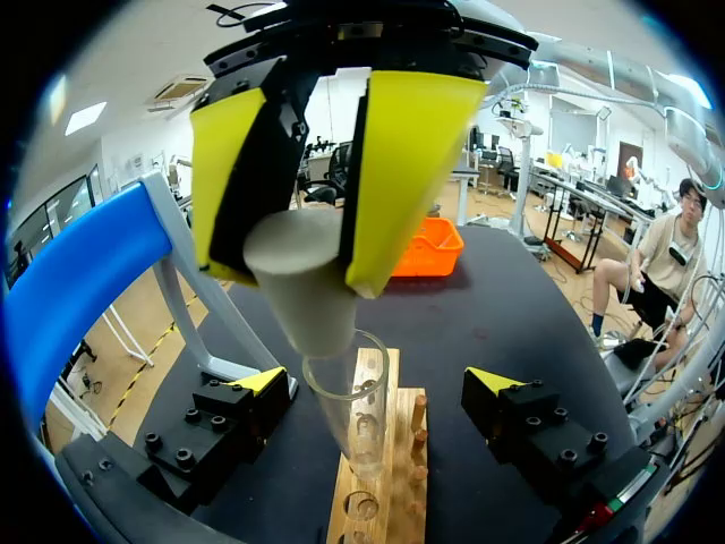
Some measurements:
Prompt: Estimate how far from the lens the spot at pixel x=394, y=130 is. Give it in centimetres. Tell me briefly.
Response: 6 cm from the camera.

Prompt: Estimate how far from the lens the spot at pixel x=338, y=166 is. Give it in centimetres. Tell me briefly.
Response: 227 cm from the camera.

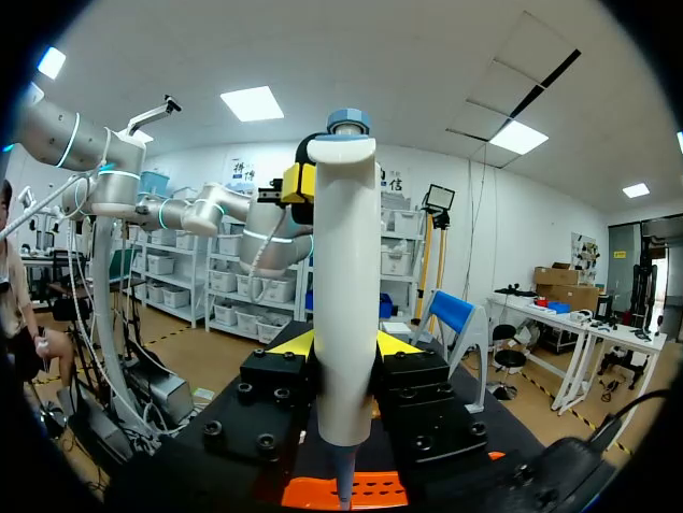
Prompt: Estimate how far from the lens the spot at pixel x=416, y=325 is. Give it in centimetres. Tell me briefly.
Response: 203 cm from the camera.

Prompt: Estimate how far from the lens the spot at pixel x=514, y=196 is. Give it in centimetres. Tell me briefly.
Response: 260 cm from the camera.

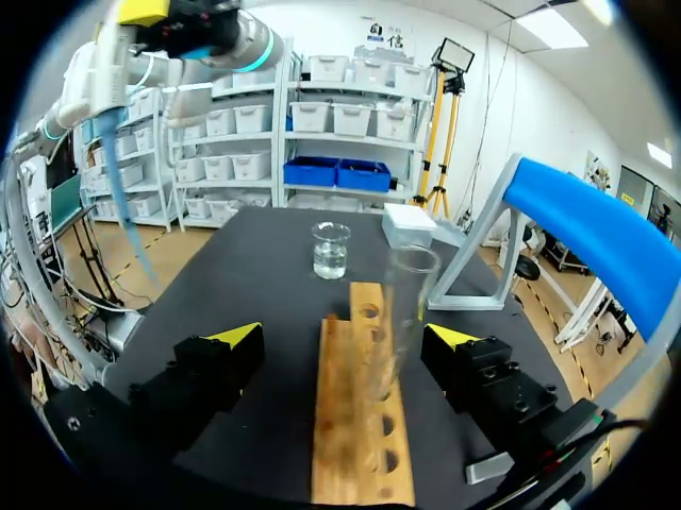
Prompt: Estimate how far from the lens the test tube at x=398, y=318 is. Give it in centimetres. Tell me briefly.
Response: 10 cm from the camera.

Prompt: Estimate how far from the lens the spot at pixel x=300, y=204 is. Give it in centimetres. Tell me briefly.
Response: 200 cm from the camera.

